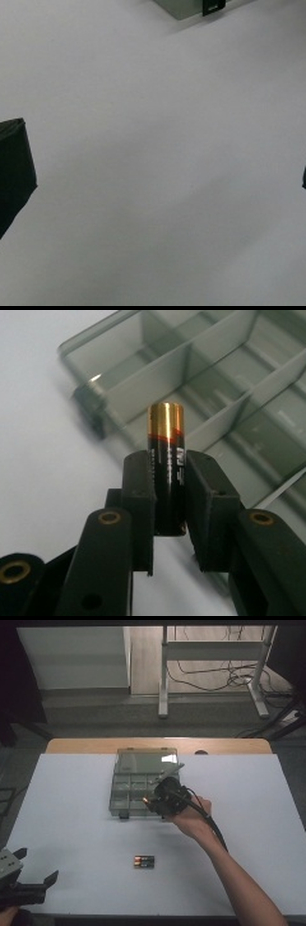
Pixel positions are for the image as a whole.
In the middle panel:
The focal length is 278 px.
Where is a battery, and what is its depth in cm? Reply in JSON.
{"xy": [166, 463], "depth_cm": 9.7}
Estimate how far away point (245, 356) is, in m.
0.207
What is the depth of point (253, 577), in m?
0.063
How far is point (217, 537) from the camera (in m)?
0.075
